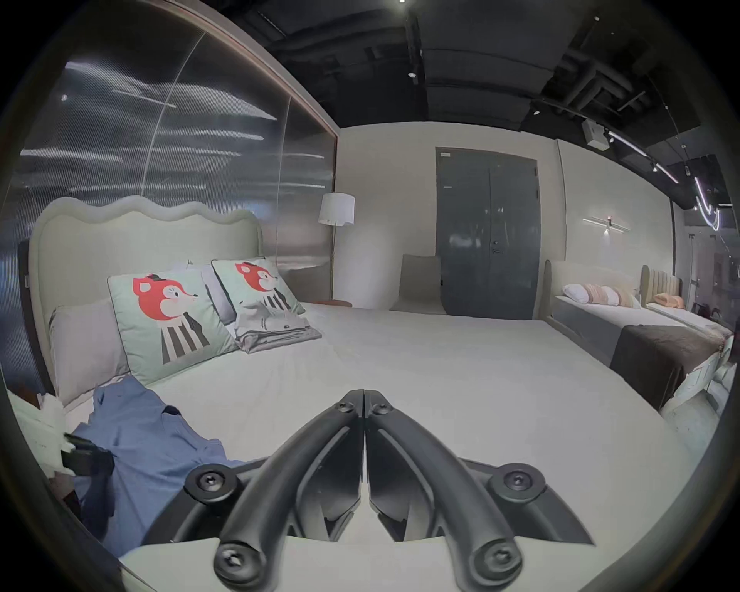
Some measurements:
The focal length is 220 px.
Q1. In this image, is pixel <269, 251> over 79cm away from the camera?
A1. yes

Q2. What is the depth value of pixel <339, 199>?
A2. 201.5cm

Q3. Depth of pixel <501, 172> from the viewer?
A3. 221.6cm

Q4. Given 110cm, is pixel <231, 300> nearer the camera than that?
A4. yes

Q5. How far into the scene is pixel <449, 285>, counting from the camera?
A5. 268.1cm

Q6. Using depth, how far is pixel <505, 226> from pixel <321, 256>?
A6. 237.0cm

